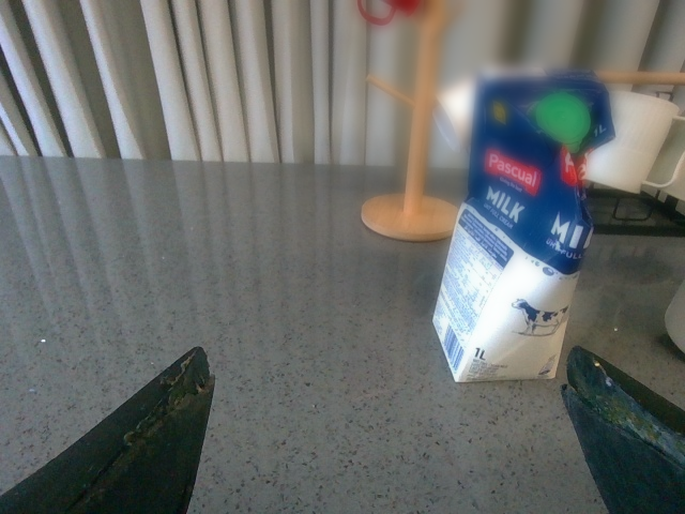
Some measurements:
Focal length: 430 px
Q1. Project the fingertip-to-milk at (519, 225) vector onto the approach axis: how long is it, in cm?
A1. 15.4

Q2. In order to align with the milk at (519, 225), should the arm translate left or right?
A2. right

